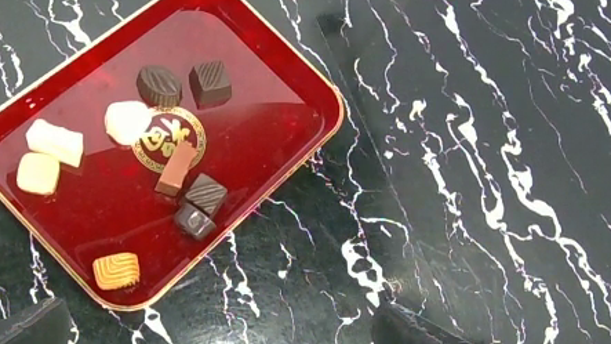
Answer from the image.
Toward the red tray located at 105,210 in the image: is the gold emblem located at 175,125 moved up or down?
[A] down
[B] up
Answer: [A]
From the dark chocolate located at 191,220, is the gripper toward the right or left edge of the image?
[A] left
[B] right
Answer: [B]
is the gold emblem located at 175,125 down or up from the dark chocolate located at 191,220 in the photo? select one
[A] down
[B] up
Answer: [B]
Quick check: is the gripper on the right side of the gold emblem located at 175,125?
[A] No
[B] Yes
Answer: [B]
